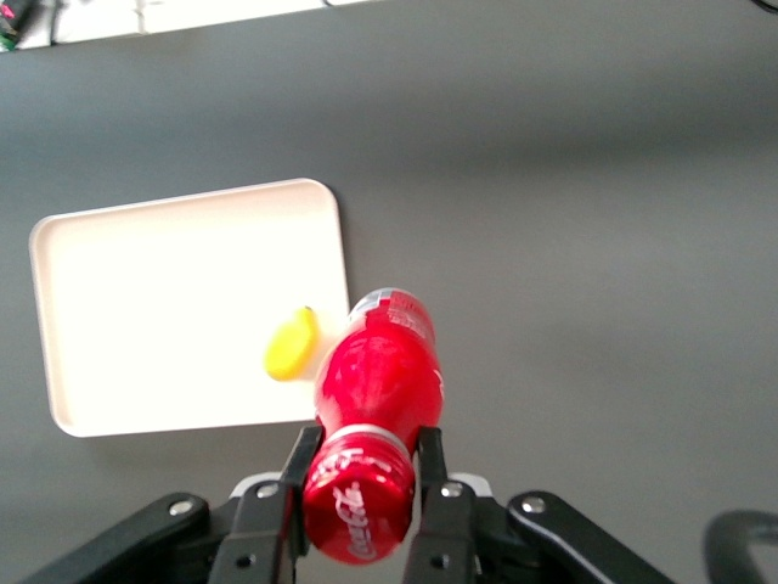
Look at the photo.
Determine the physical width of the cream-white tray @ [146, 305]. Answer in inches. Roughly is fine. I'd say 10 in.
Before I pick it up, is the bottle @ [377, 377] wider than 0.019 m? yes
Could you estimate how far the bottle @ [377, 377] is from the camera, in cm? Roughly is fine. 15 cm.
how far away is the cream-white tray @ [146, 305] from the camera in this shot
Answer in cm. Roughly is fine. It's 54 cm away.
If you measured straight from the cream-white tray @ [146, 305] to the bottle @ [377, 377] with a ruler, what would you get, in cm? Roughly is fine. About 48 cm apart.
